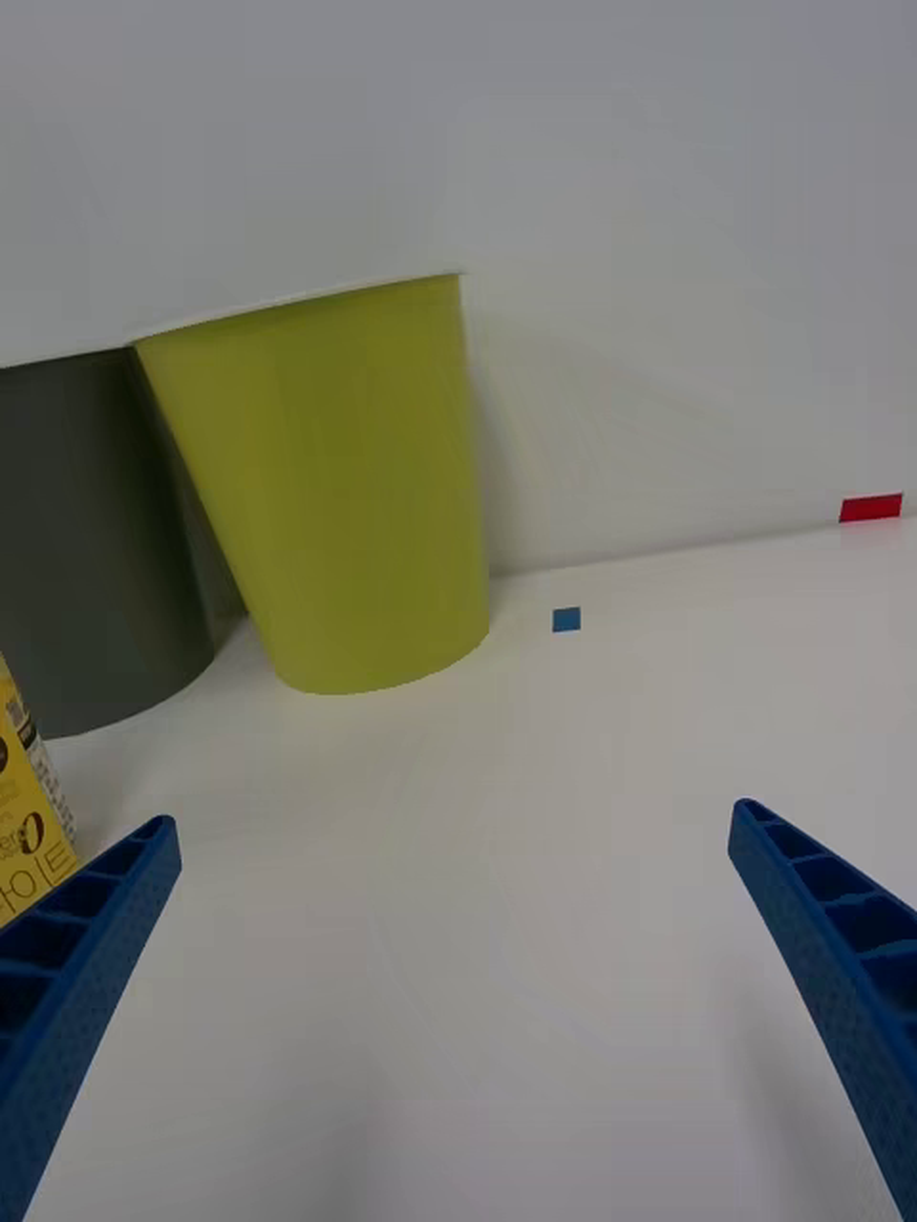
1. Width of the light green bin at [337, 485] please.
16.6 centimeters
2. Estimate the real-world distance between the yellow bottle at [31, 783] and the light green bin at [337, 485].
20.7 centimeters
3. From where this photo was taken, how far away is the yellow bottle at [31, 783]?
32.3 centimeters
